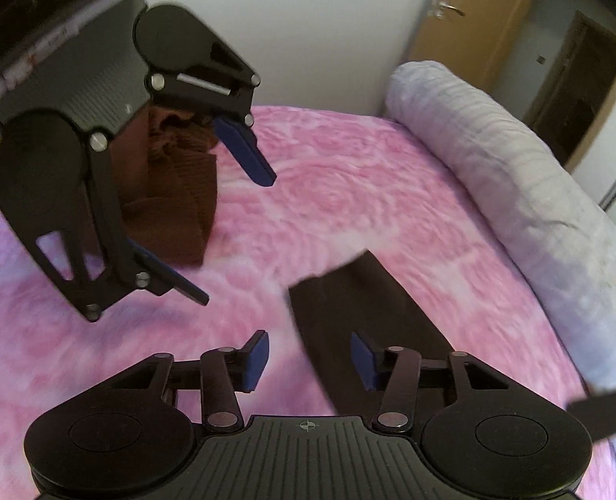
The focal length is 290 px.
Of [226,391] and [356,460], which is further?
[226,391]

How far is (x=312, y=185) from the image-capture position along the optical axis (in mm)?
323

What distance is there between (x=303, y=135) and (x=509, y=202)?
28.1 centimetres

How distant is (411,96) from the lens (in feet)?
1.275

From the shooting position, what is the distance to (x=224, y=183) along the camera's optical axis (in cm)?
28.3

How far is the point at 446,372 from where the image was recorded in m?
0.084

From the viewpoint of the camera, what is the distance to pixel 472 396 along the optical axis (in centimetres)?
6.1

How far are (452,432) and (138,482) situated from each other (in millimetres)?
64

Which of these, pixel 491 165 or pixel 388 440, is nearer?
pixel 388 440

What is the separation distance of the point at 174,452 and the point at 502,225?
0.391 metres

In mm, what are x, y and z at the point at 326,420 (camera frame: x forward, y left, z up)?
(58, -4, -38)

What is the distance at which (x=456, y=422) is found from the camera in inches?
2.07

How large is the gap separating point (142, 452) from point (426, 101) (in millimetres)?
472

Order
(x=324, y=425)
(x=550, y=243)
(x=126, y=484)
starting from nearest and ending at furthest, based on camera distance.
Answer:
(x=126, y=484), (x=324, y=425), (x=550, y=243)

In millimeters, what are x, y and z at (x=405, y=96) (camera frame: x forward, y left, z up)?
(398, -152, 240)

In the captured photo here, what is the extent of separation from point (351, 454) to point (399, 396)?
0.026m

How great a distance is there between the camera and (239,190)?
11.19 inches

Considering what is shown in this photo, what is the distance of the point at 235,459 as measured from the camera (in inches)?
1.76

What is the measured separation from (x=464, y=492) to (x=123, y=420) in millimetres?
73

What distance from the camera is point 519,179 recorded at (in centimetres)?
29.5

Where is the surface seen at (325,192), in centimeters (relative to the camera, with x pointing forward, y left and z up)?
(32.3, -2.0, 6.4)

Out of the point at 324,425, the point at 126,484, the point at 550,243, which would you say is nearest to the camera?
the point at 126,484
